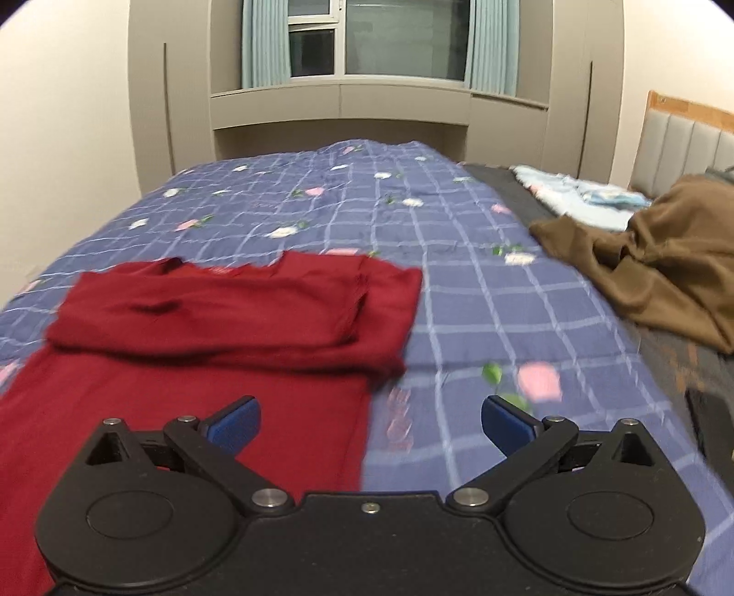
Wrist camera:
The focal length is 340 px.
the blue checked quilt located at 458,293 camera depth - 37 centimetres
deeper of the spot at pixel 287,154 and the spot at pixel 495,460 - The spot at pixel 287,154
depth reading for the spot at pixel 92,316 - 29 centimetres
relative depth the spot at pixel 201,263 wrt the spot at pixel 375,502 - 40 centimetres
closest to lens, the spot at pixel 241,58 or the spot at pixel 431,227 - The spot at pixel 431,227
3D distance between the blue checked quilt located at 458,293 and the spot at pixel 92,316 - 42 centimetres
